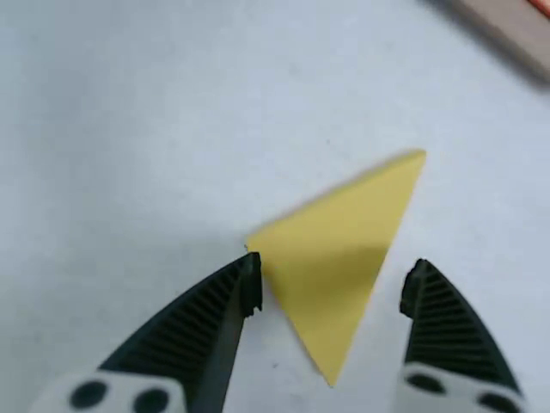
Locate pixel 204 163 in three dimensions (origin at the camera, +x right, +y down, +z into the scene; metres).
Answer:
(-0.028, -0.016, 0.140)

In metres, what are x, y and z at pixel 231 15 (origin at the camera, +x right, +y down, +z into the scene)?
(-0.017, -0.062, 0.126)

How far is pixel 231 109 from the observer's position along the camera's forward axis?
13.5 centimetres

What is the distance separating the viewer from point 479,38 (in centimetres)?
12.3

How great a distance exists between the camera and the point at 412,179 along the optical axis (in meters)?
0.14

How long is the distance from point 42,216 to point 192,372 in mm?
106

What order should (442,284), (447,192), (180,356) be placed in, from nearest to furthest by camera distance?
(180,356) → (442,284) → (447,192)

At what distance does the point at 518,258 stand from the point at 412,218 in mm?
42

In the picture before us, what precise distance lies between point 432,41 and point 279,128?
0.06 metres

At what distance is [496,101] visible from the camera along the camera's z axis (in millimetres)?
128

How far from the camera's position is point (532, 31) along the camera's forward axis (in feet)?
0.38

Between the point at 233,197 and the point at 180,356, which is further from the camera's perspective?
the point at 233,197

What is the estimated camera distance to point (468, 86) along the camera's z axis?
0.13 meters

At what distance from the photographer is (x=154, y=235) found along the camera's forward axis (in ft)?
0.49

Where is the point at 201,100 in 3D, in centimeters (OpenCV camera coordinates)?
(-2.8, -3.7, 13.4)

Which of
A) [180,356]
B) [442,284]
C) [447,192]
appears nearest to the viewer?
[180,356]

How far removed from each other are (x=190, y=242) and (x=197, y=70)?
6.3 cm

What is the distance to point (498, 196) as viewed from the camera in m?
0.14

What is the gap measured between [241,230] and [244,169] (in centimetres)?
2.4

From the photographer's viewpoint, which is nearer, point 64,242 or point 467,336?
point 467,336

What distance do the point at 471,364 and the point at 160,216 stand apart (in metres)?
0.11

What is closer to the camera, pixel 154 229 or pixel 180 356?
pixel 180 356

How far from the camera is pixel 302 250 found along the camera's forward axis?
0.471 ft
